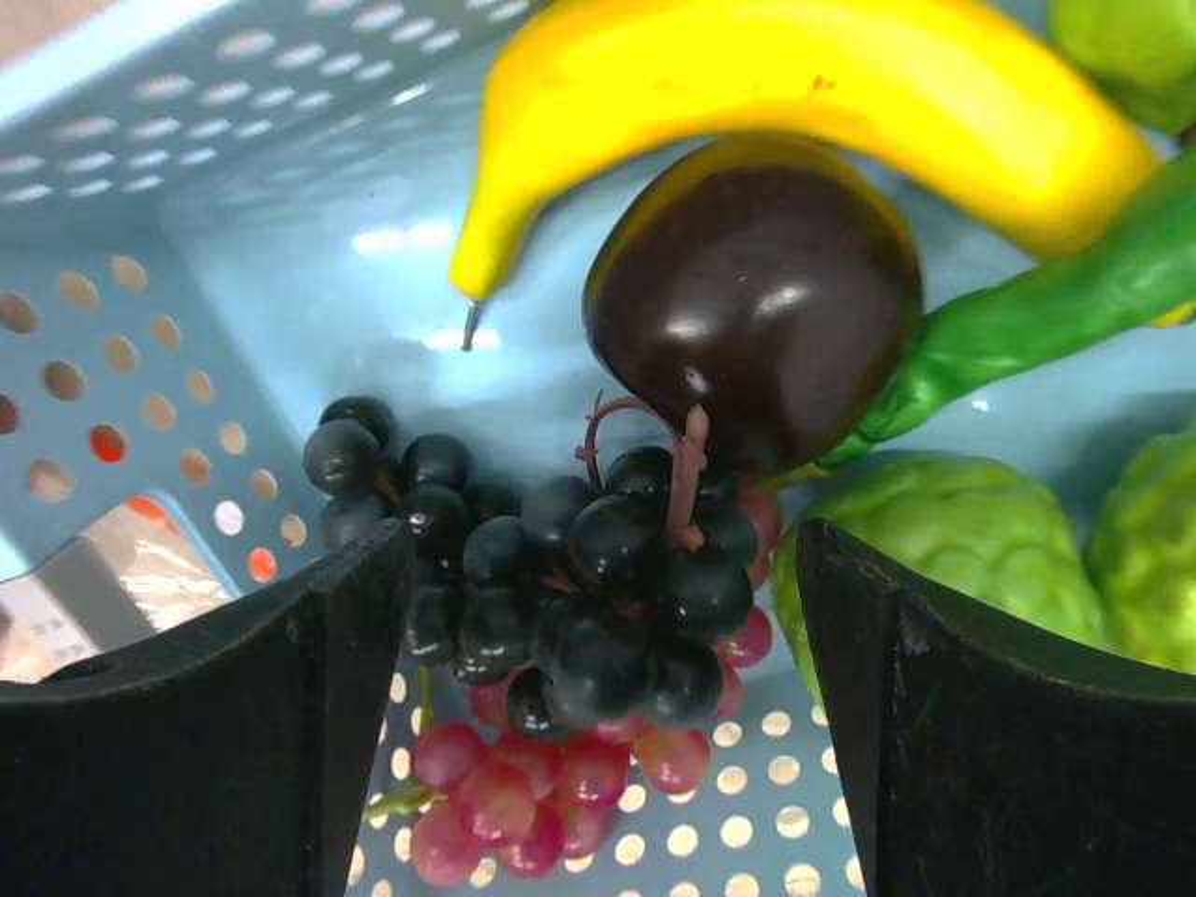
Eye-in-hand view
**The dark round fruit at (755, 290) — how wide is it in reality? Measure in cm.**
I'd put it at 5.7 cm.

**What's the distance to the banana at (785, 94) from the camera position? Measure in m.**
Depth: 0.128 m.

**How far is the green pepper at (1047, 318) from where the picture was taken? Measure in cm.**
The depth is 12.4 cm.

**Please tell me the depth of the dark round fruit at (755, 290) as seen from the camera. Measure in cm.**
Approximately 12.4 cm.

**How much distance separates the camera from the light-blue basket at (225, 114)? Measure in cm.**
About 13.1 cm.

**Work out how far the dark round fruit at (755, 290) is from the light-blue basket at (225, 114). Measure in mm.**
About 100 mm, straight-line.

